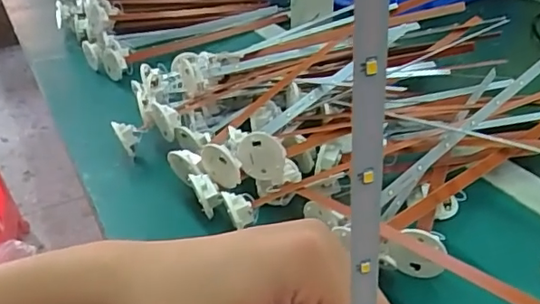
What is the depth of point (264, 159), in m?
0.432
